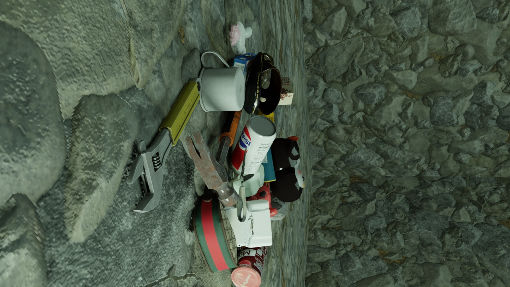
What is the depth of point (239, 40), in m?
0.84
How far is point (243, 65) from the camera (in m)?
0.86
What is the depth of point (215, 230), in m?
0.65
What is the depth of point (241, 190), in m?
0.75
